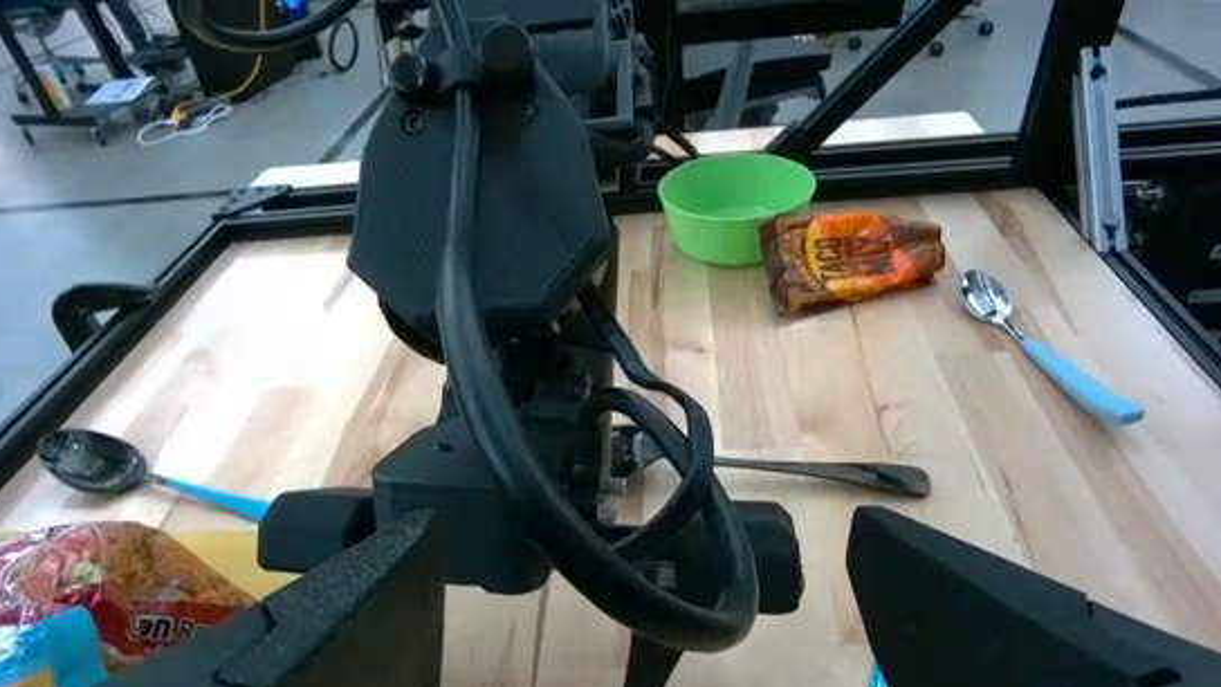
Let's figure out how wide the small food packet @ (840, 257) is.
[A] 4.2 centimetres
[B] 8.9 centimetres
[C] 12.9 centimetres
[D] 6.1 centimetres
[D]

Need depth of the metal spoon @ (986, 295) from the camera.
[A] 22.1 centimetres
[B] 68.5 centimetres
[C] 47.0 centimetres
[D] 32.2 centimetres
[C]

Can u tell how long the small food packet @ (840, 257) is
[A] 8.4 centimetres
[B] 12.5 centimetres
[B]

